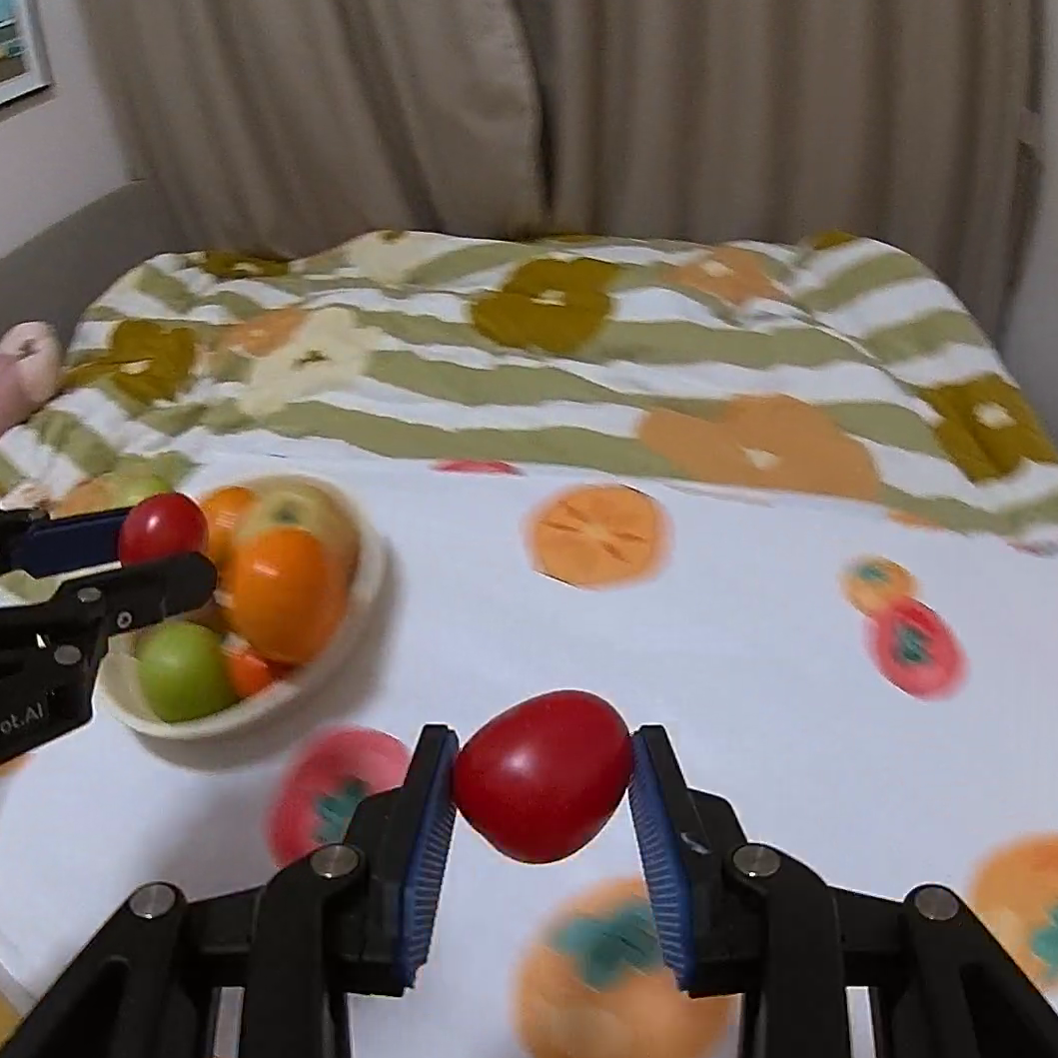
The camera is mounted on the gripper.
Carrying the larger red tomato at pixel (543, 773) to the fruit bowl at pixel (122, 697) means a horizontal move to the left in the frame.
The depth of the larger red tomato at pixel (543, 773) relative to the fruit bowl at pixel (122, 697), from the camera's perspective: closer.
